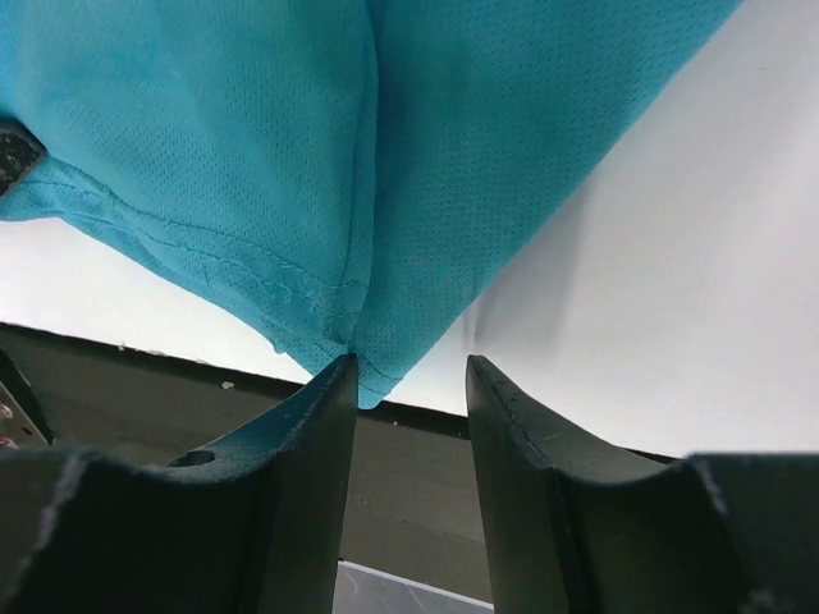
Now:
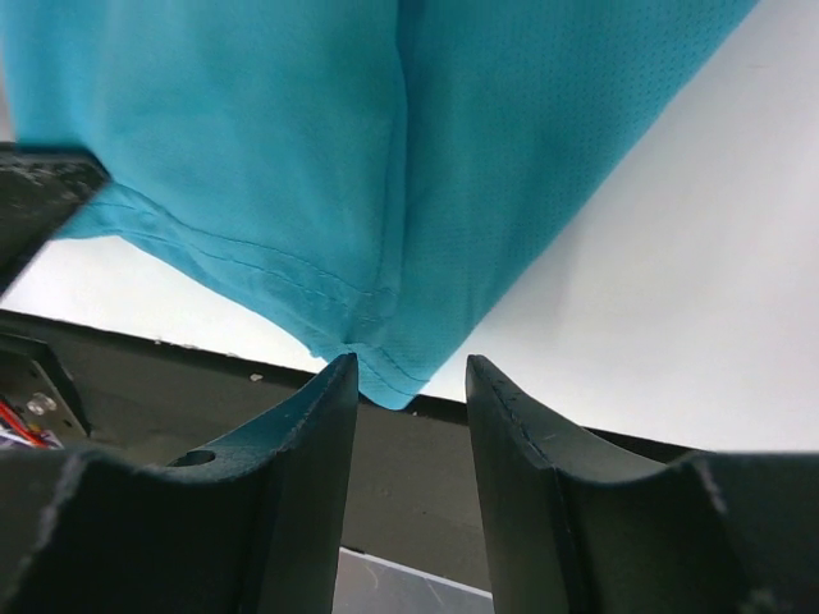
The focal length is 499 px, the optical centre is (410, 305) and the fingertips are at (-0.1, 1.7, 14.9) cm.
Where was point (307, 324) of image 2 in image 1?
[268, 318]
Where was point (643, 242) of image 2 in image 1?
[642, 248]
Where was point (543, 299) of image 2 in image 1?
[537, 305]
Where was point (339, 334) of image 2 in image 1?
[303, 329]
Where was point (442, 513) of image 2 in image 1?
[422, 522]
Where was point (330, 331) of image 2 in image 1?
[293, 327]
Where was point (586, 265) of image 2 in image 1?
[583, 270]
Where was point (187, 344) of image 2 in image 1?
[153, 350]
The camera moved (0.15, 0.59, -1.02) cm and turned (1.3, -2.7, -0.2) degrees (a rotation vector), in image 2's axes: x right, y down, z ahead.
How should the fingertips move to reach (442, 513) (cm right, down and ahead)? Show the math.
In image 1: (422, 522)
Lens distortion: small
Corrected for the turn = (422, 522) rotated by (-1.3, 2.7, 0.2) degrees = (445, 536)
Disparity in y = 536 − 513 = 23 px
Pixels from centre = 536 − 305 = 231 px
Depth = (focal length × move down − pixels from centre × move ahead) / disparity = (499 × 0.59 − 231 × (-1.02)) / 23 = (294.41 − (-235.62)) / 23 = 530.03 / 23 = 23.0 cm
Right of the camera = (x − centre x) × depth / focal length = (442 − 410) × 23.0 / 499 = 1.5 cm
Down from the camera = (y − centre y) × depth / focal length = (513 − 305) × 23.0 / 499 = 9.6 cm
Offset = (right, down, depth) − fingertips = (1.5, 9.6, 23.0) − (-0.1, 1.7, 14.9) = (1.6, 7.9, 8.1) cm
Between the fingers? no
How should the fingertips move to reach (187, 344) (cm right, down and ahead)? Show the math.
In image 1: (153, 350)
Lens distortion: small
Corrected for the turn = (153, 350) rotated by (-1.3, 2.7, 0.2) degrees = (181, 359)
Disparity in y = 359 − 344 = 15 px
Pixels from centre = 359 − 305 = 54 px
Depth = (focal length × move down − pixels from centre × move ahead) / disparity = (499 × 0.59 − 54 × (-1.02)) / 15 = (294.41 − (-55.08)) / 15 = 349.49 / 15 = 23.3 cm
Right of the camera = (x − centre x) × depth / focal length = (187 − 410) × 23.3 / 499 = -10.4 cm
Down from the camera = (y − centre y) × depth / focal length = (344 − 305) × 23.3 / 499 = 1.8 cm
Offset = (right, down, depth) − fingertips = (-10.4, 1.8, 23.3) − (-0.1, 1.7, 14.9) = (-10.3, 0.1, 8.4) cm
Between the fingers? no
